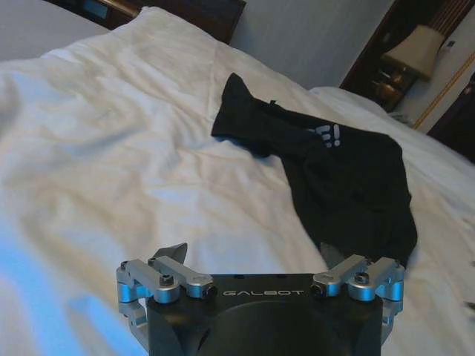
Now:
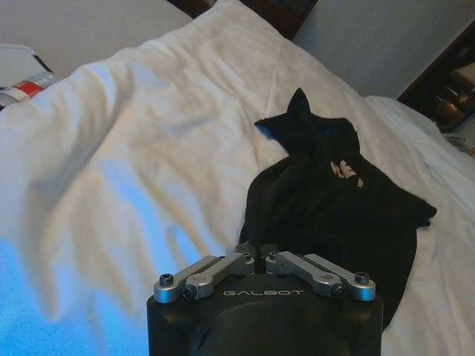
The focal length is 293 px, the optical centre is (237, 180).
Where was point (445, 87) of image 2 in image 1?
[379, 71]
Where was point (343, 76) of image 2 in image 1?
[284, 75]
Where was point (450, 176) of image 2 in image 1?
[407, 152]
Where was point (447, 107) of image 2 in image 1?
[385, 88]
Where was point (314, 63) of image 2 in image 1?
[253, 61]
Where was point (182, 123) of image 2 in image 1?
[95, 141]
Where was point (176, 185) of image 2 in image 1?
[86, 227]
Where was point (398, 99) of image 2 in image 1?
[340, 87]
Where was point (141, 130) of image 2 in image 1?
[29, 158]
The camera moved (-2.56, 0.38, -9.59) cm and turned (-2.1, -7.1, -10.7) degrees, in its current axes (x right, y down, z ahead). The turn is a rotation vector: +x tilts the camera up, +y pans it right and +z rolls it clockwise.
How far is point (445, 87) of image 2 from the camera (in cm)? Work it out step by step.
Same point in image 1: (379, 71)
Lens distortion: small
With the camera's turn undone = (379, 71) rotated by (2.1, 7.1, 10.7) degrees = (450, 84)
Disparity in x = 450 - 445 = 5 px, too small to triangulate
Estimated depth ≈ 319.3 cm
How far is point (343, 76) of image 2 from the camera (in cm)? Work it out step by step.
Same point in image 1: (284, 75)
Lens distortion: small
With the camera's turn undone = (284, 75) rotated by (2.1, 7.1, 10.7) degrees = (344, 74)
Disparity in y = 74 - 76 = -2 px, too small to triangulate
Estimated depth ≈ 354.0 cm
